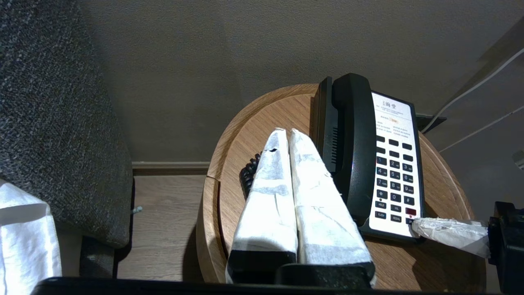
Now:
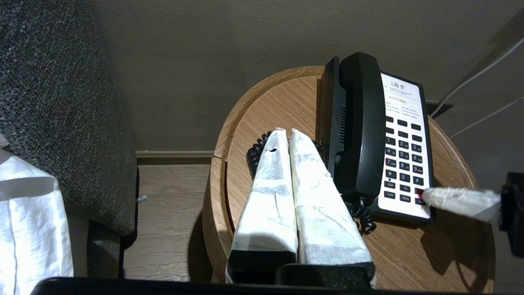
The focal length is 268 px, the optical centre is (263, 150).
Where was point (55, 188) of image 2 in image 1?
[47, 213]
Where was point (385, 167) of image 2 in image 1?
[376, 187]
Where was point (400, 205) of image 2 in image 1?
[391, 226]
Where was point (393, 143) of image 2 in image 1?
[384, 163]
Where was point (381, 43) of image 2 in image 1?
[374, 60]
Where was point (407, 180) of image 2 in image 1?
[398, 200]
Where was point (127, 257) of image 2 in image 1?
[121, 270]
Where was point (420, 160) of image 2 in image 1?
[411, 180]
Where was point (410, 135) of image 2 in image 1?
[401, 154]
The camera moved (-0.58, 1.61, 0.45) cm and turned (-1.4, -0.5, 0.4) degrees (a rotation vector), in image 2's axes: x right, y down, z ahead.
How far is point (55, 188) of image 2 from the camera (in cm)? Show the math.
Match in image 1: (47, 213)
Lens distortion: small
Corrected for the turn = (47, 213) rotated by (1.4, 0.5, -0.4) degrees = (52, 207)
Disparity in y = 207 − 188 = 19 px
Pixels from centre = 207 − 150 = 57 px
Depth = (focal length × move down − pixels from centre × move ahead) / disparity = (268 × 1.61 − 57 × 0.45) / 19 = (431.48 − 25.65) / 19 = 405.83 / 19 = 21.4 cm
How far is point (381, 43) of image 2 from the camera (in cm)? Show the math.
Match in image 1: (374, 60)
Lens distortion: small
Corrected for the turn = (374, 60) rotated by (1.4, 0.5, -0.4) degrees = (377, 52)
Disparity in y = 52 − 43 = 9 px, too small to triangulate
Estimated depth ≈ 52.5 cm
